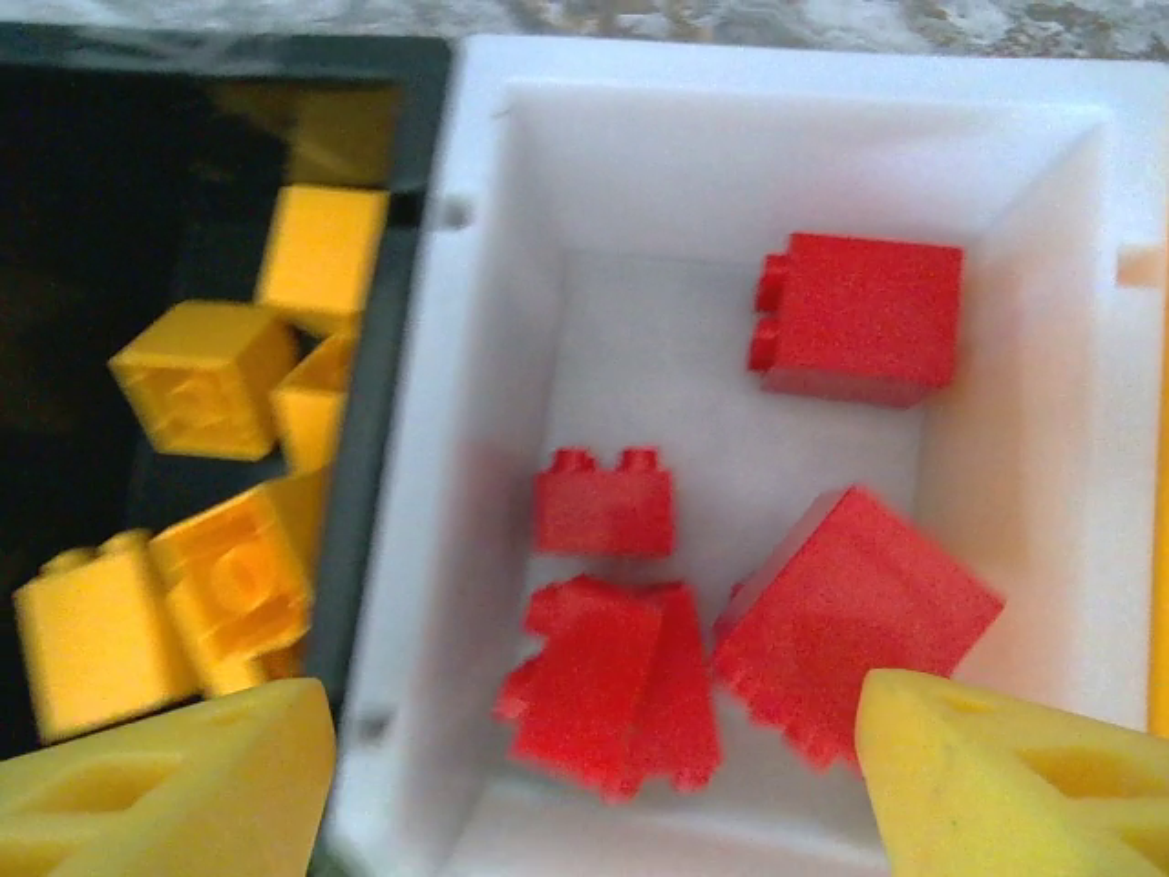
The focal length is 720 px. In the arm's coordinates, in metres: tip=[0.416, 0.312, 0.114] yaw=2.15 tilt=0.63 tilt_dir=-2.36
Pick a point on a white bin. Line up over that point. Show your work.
White bin: at (495, 220)
Spot straight below the gripper: (627, 661)
Error right in the picture ≈ -0.019 m
Error up in the picture ≈ 0.079 m
Picture right, in the arm's axes = (cos(yaw), sin(yaw)) = (cos(2.15), sin(2.15)) = (-0.547, 0.837)
Picture up, in the arm's axes = (-sin(yaw), cos(yaw)) = (-0.837, -0.547)
Move = error right * picture right + error up * picture up = -0.019 * (-0.547, 0.837) + 0.079 * (-0.837, -0.547) = (-0.056, -0.059) m
Goal = tip + move = (0.416, 0.312) + (-0.056, -0.059) = (0.360, 0.253) m
Length of the move = sqrt((-0.056)^2 + (-0.059)^2) = 0.081 m
Lined up before the move (within 0.02 m)? 0.081 >= 0.02, so no
